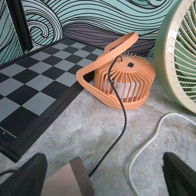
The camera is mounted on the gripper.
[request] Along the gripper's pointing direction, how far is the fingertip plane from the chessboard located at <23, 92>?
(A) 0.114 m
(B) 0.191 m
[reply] A
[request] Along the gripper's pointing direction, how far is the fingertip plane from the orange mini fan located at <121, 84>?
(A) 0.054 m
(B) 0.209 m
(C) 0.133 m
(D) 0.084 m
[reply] C
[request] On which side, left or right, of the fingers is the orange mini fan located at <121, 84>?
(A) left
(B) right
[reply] B
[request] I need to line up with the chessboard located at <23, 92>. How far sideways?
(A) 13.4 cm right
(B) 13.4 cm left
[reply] B
